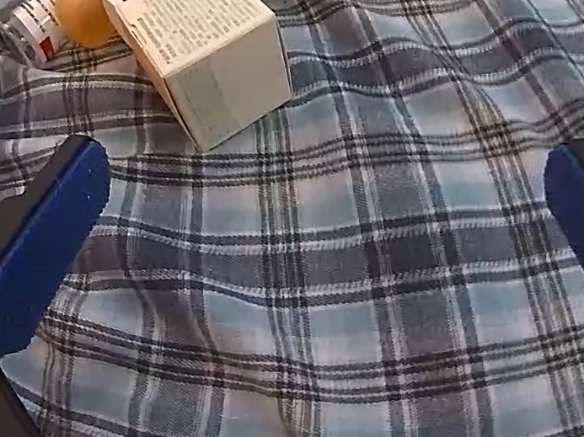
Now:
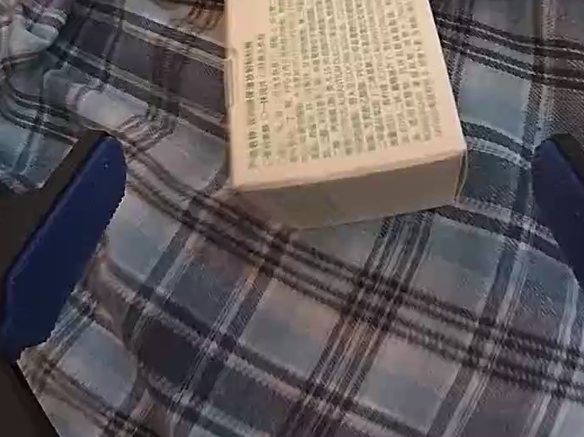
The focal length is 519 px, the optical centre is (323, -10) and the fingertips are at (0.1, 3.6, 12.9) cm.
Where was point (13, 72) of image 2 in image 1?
out of view
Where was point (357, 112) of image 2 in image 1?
[212, 21]
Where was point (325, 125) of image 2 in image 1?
[199, 32]
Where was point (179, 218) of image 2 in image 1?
[125, 176]
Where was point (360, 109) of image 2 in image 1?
[213, 19]
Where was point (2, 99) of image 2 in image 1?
out of view
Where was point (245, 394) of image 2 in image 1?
[226, 266]
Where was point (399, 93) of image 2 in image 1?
[230, 5]
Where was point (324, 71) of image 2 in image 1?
[187, 12]
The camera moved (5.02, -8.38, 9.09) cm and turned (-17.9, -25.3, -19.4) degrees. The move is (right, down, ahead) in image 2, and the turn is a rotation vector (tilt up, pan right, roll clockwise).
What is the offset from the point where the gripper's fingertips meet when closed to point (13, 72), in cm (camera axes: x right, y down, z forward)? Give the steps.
Match in image 1: out of view, so can't triangulate
Depth ≈ 20.4 cm
Right of the camera ≈ -14.1 cm
Down from the camera ≈ 3.7 cm
Offset = (right, down, depth) − fingertips = (-14.1, 3.7, 20.4) − (0.1, 3.6, 12.9) = (-14.2, 0.1, 7.5) cm
Between the fingers? no
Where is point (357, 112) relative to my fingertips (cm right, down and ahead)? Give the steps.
Match in image 1: (212, 21)
Lens distortion: small
With the camera's turn undone = (212, 21) rotated by (17.9, 25.3, 19.4) degrees = (467, -144)
Shift in y = -144 − 112 = -256 px
Pixels from centre = -144 − (-10) = -134 px
Depth = (focal length × move down − pixels from centre × move ahead) ÷ shift = (519 × (-8.38) − (-134) × 9.09) ÷ (-256) = (-4349.22 − (-1218.06)) ÷ (-256) = -3131.16 ÷ (-256) = 12.2 cm
Right of the camera = (x − centre x) × depth ÷ focal length = (357 − 323) × 12.2 ÷ 519 = 0.8 cm
Down from the camera = (y − centre y) × depth ÷ focal length = (112 − (-10)) × 12.2 ÷ 519 = 2.9 cm
Offset = (right, down, depth) − fingertips = (0.8, 2.9, 12.2) − (0.1, 3.6, 12.9) = (0.7, -0.7, -0.7) cm
Between the fingers? yes
